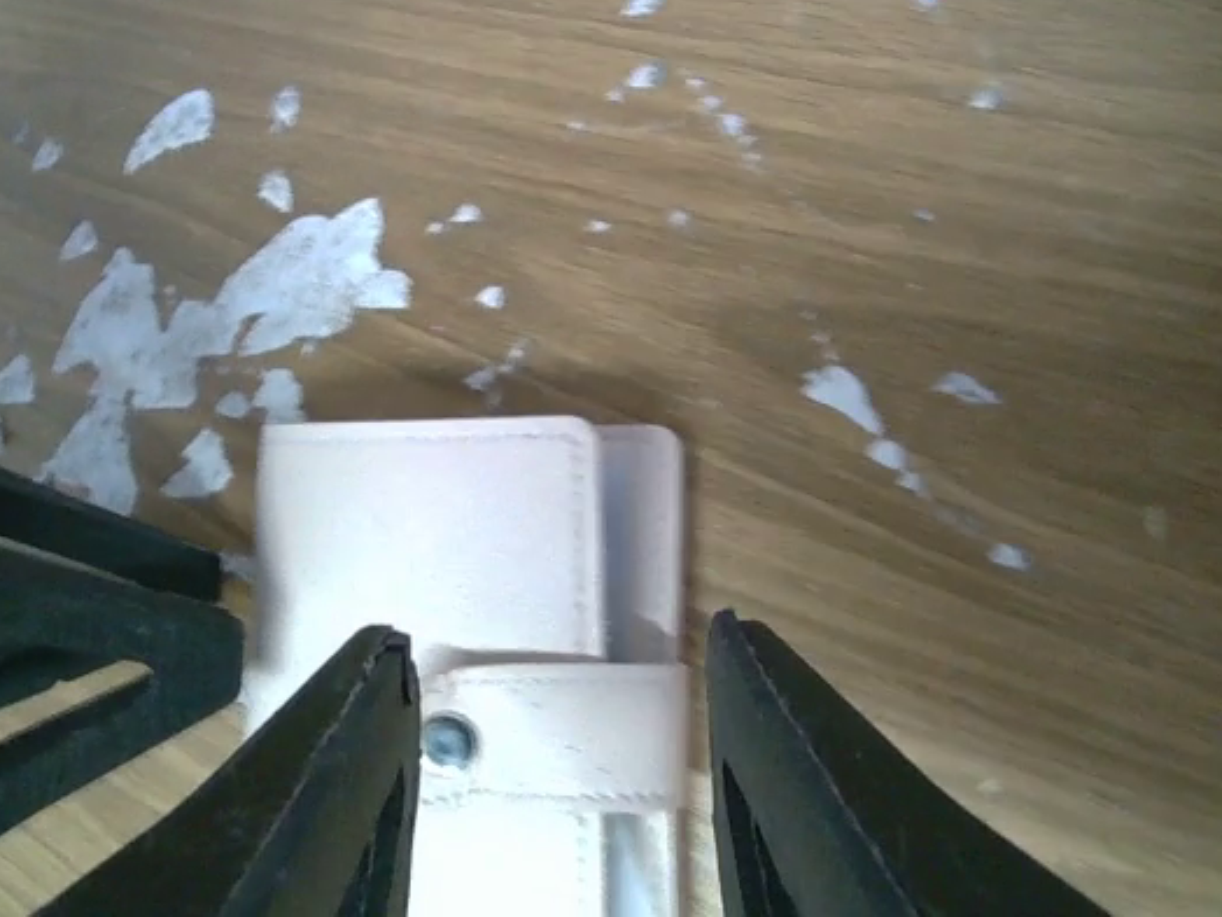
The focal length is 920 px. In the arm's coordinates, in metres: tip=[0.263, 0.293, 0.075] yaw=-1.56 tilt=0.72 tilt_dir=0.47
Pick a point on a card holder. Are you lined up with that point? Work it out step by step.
Card holder: at (511, 542)
Where the gripper would land if lowered straight down: (699, 614)
Error right in the image ≈ -0.026 m
Error up in the image ≈ 0.012 m
Image right, in the arm's axes = (cos(yaw), sin(yaw)) = (cos(-1.56), sin(-1.56)) = (0.011, -1.000)
Image up, in the arm's axes = (-sin(yaw), cos(yaw)) = (1.000, 0.011)
Move = error right * image right + error up * image up = -0.026 * (0.011, -1.000) + 0.012 * (1.000, 0.011) = (0.012, 0.026) m
Target = tip + move = (0.263, 0.293) + (0.012, 0.026) = (0.275, 0.319) m
Length of the move = sqrt(0.012^2 + 0.026^2) = 0.029 m
Lined up (within 0.02 m)? 0.029 >= 0.02, so no
